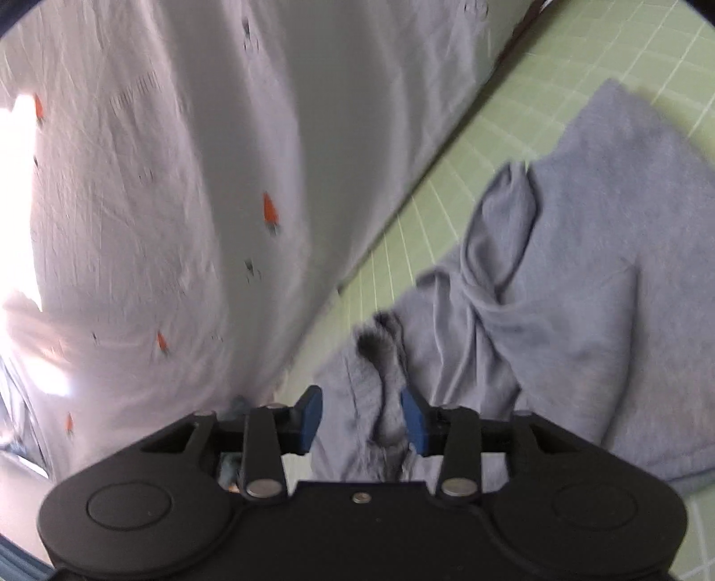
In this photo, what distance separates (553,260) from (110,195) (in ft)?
2.177

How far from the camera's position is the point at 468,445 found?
0.231 ft

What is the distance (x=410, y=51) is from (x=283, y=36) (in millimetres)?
161

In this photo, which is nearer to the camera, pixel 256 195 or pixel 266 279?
pixel 256 195

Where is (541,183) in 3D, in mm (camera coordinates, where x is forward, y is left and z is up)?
(215, -135, 95)

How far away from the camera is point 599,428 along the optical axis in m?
0.128

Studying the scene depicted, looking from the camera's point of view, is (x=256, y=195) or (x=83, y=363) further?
(x=83, y=363)

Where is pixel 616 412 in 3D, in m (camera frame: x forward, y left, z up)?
(0.123, -0.124, -0.051)

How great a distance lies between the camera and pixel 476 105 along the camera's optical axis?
1.225ft

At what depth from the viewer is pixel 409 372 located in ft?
0.969

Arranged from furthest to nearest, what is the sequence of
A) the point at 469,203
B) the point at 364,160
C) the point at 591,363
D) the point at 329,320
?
the point at 329,320
the point at 364,160
the point at 469,203
the point at 591,363

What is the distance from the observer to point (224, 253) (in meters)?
0.553

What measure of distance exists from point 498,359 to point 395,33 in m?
0.393

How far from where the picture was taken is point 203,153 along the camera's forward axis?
1.382 feet

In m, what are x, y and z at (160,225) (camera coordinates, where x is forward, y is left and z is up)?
(0.506, 0.368, 0.152)

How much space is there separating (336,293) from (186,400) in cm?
56.2

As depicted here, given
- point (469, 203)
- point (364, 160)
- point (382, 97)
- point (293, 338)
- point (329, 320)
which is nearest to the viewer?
point (469, 203)

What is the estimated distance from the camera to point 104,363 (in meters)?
0.718

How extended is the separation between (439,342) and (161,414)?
0.876 m

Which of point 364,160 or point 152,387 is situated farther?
point 152,387

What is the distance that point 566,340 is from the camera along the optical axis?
166 mm

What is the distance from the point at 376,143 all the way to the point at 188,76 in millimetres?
292

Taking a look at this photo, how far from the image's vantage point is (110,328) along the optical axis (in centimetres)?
66.8
